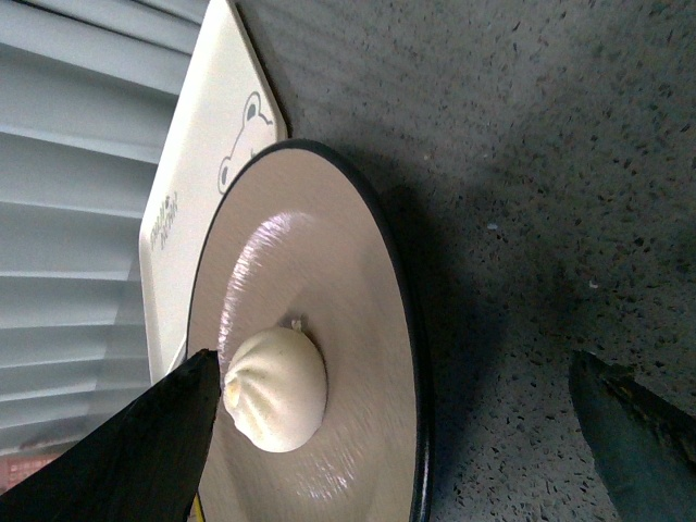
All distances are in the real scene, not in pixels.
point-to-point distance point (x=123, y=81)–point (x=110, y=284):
40.7 cm
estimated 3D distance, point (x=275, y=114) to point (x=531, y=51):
18.9 cm
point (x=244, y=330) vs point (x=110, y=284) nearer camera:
point (x=244, y=330)
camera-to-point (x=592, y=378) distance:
9.1 cm
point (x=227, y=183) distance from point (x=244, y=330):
17.0 cm
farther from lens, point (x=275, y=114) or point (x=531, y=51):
point (x=275, y=114)
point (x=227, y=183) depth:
39.1 cm
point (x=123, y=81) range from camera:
56.3 cm
